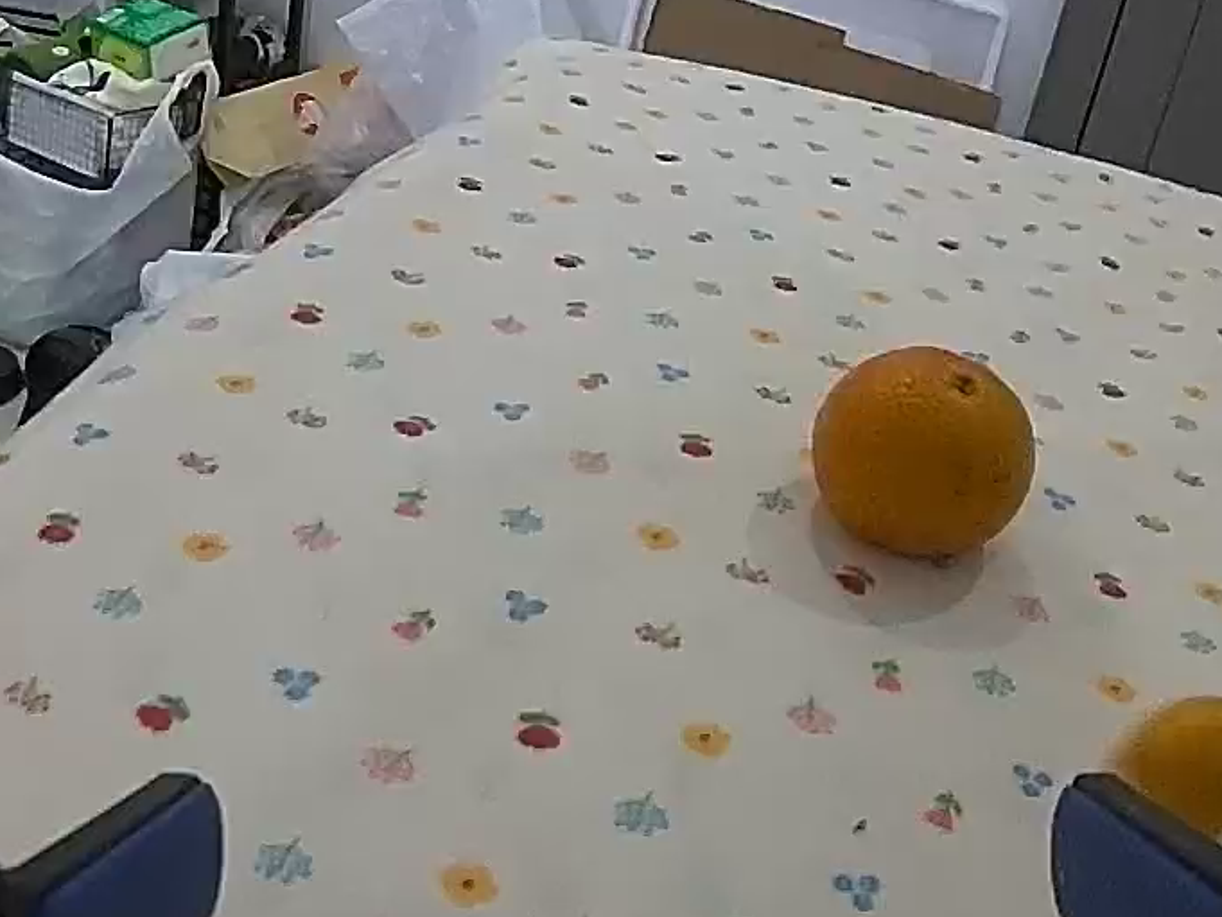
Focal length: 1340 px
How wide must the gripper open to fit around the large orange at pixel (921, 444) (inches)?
I'd say 1.7 inches.
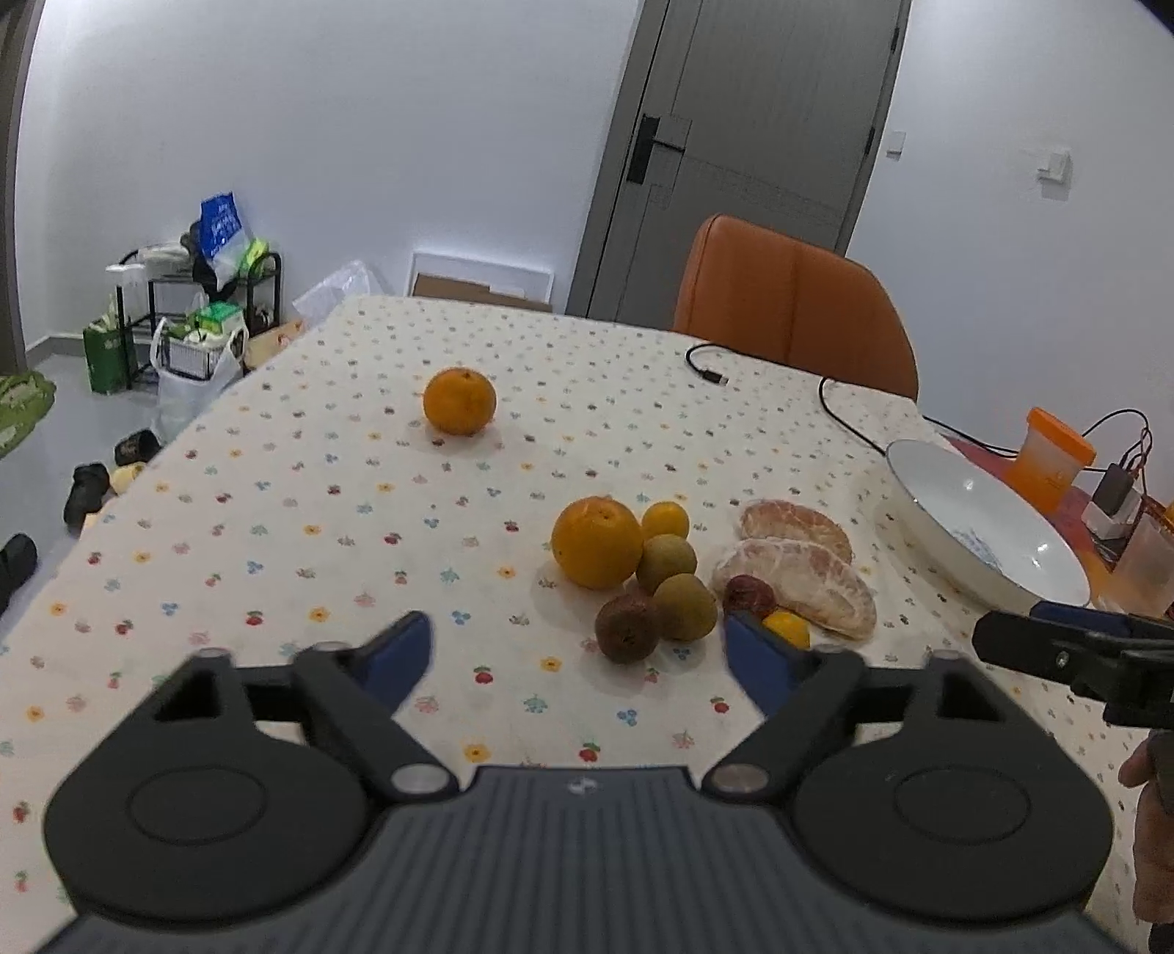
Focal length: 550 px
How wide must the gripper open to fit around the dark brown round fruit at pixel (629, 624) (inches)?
I'd say 1.0 inches.
